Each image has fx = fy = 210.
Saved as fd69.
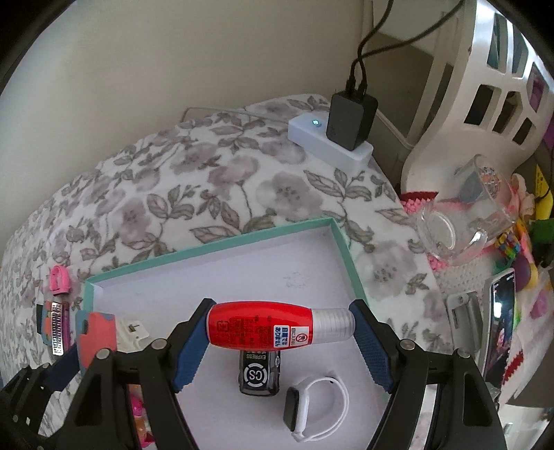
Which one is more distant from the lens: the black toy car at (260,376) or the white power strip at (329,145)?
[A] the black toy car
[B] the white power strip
[B] the white power strip
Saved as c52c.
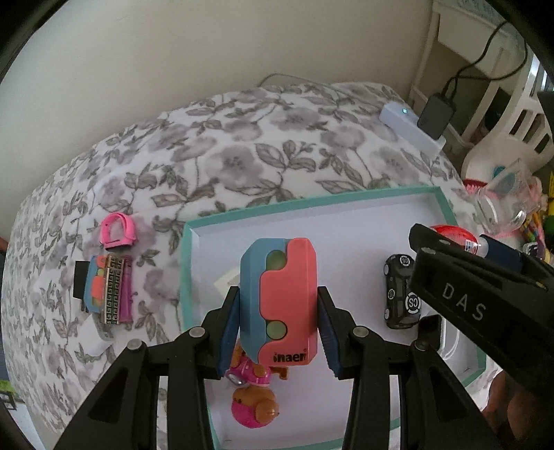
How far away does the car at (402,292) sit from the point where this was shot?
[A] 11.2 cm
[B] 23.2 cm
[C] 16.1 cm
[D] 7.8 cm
[C] 16.1 cm
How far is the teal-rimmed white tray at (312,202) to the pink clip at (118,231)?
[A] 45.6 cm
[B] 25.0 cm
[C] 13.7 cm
[B] 25.0 cm
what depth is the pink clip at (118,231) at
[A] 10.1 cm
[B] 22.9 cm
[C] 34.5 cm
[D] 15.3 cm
[B] 22.9 cm
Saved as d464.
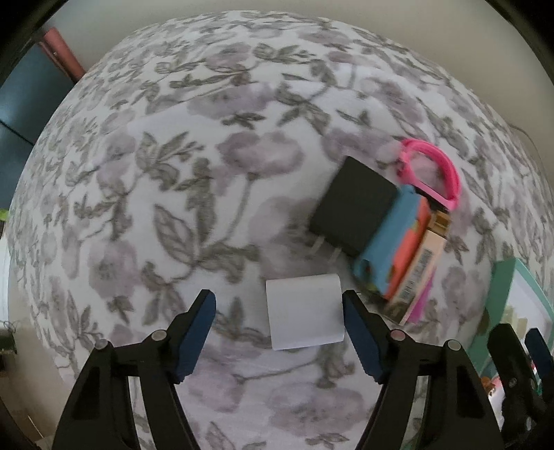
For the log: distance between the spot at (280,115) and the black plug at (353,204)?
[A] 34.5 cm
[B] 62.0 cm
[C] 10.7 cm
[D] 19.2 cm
[C] 10.7 cm
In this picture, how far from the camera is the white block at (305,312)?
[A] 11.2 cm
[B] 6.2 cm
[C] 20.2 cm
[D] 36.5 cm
[A] 11.2 cm
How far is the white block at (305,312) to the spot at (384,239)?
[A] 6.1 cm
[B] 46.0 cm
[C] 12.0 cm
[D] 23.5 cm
[A] 6.1 cm
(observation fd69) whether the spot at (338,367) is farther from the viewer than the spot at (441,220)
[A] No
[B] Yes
[A] No
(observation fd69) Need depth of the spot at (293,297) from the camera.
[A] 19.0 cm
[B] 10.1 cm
[A] 19.0 cm
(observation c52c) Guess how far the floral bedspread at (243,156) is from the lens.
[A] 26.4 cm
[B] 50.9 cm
[A] 26.4 cm
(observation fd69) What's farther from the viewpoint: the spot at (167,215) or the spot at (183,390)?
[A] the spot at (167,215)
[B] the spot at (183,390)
[A] the spot at (167,215)
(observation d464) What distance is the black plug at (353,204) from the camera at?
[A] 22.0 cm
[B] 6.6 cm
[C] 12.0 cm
[C] 12.0 cm
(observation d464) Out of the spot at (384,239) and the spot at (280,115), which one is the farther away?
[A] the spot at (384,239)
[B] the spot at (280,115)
[B] the spot at (280,115)
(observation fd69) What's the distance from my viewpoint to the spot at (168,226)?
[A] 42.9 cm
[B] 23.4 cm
[B] 23.4 cm
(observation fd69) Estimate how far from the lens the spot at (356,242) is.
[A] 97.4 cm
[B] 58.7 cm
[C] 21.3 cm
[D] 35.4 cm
[C] 21.3 cm
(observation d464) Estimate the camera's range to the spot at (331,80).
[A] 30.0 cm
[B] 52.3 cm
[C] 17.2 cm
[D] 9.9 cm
[C] 17.2 cm
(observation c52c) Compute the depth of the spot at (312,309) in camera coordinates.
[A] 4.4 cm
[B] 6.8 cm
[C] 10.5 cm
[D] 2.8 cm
[C] 10.5 cm
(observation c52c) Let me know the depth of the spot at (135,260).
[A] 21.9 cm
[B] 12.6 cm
[A] 21.9 cm
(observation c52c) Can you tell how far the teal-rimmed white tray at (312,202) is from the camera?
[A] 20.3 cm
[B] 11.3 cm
[A] 20.3 cm
